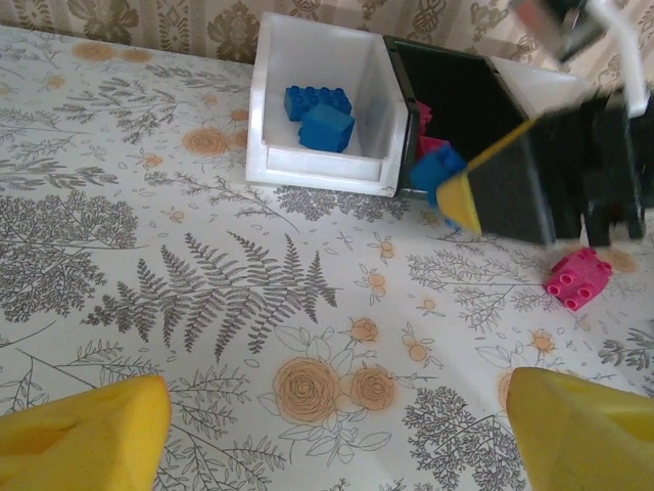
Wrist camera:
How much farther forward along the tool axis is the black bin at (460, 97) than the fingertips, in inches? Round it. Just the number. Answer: 16
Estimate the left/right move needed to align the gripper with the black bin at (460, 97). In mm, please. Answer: right: 143
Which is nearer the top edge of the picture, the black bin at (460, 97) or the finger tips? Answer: the black bin at (460, 97)
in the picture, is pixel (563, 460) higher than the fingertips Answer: no
